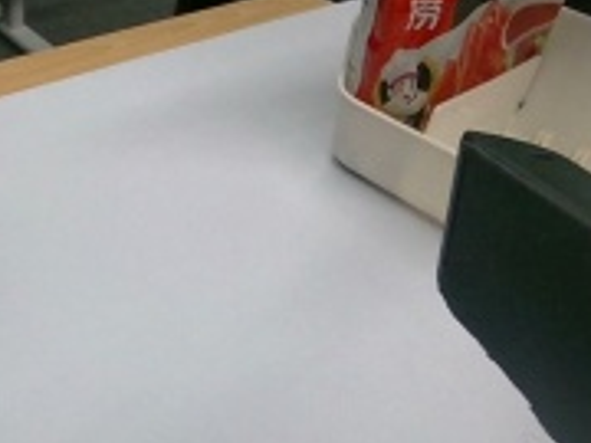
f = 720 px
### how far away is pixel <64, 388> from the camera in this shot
27.9 centimeters.

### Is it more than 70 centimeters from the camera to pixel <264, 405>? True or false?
False.

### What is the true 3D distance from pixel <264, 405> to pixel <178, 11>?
143.2 centimeters.

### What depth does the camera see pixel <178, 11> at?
159.4 centimeters.

